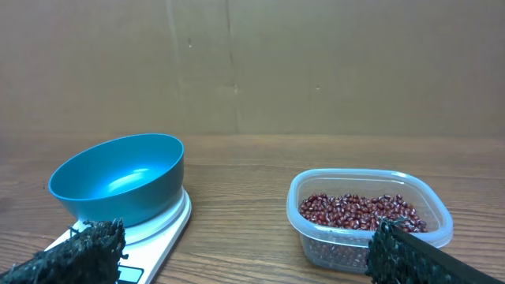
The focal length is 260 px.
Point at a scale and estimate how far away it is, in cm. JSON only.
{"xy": [153, 235], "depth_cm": 31.7}
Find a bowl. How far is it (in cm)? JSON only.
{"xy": [118, 181], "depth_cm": 40.0}
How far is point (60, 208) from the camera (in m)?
0.427
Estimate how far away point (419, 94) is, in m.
0.540
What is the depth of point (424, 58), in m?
0.512
